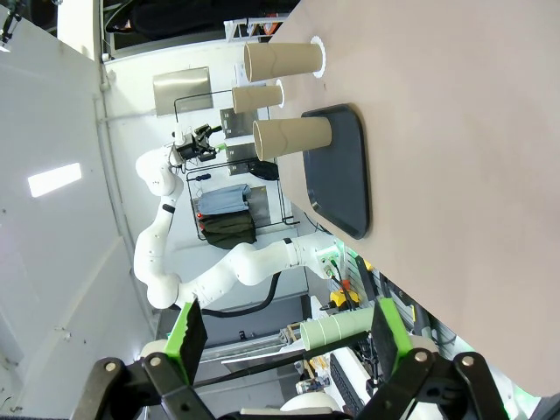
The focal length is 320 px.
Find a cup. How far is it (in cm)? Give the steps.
Pixel: (278, 137)
Edge pixels: (291, 119), (294, 151)
Span in pixels = √((294 − 291)² + (151 − 119)²) = 32 px
True span ≈ 6.8 cm
Distance from the camera = focal length × true span / span in pixels = 320 × 6.8 / 32 = 68.0 cm
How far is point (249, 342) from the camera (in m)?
5.09
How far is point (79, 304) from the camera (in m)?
2.53
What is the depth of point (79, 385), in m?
2.14
